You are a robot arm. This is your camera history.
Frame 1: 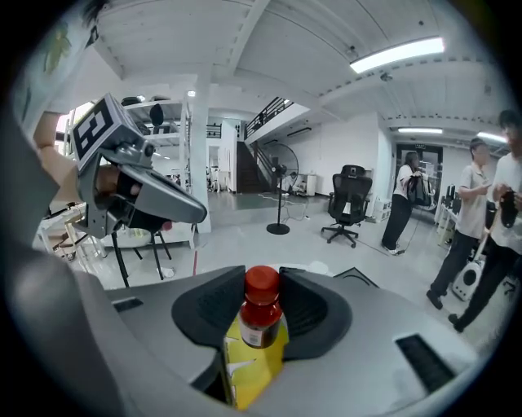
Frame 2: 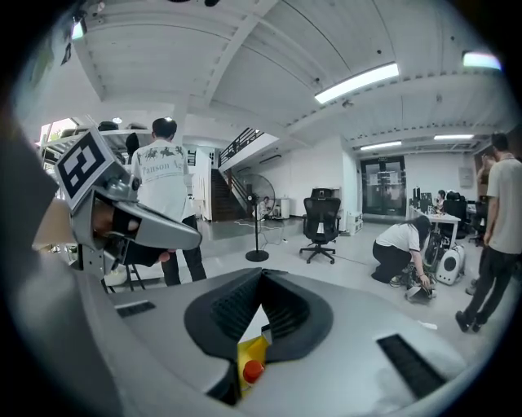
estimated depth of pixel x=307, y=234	1.9 meters
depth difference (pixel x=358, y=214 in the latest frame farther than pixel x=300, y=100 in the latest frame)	1.3 meters
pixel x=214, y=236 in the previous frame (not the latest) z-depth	1.9 meters
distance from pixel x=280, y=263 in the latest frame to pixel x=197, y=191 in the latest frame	4.6 meters
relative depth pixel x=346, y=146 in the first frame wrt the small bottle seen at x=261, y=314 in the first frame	2.9 meters
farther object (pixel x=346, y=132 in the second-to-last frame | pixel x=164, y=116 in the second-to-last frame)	pixel x=346, y=132 in the second-to-last frame
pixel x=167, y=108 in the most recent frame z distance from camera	1.4 meters
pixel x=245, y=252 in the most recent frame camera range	2.3 meters
